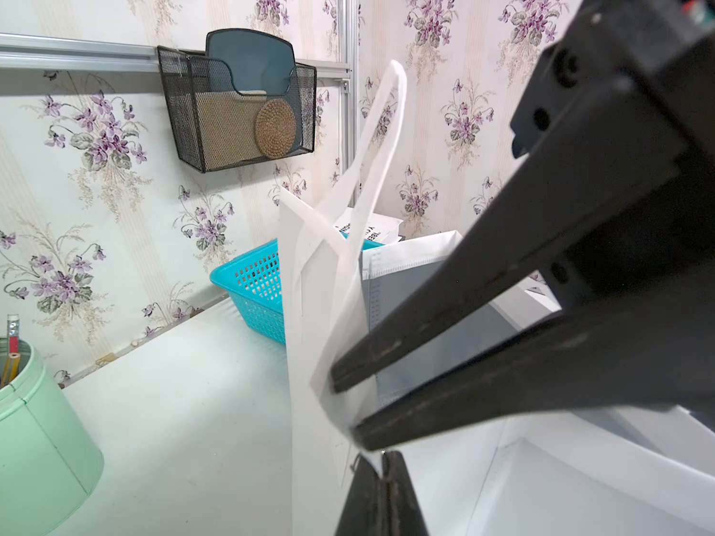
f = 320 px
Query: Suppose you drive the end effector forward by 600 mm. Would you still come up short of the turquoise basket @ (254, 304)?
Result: No
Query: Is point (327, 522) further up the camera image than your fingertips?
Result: No.
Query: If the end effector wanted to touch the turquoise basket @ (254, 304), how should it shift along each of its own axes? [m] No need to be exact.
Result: Move 0.20 m to the left, 0.16 m down and 0.36 m forward.
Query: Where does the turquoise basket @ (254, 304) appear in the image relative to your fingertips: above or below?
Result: In the image, the turquoise basket @ (254, 304) is above the fingertips.
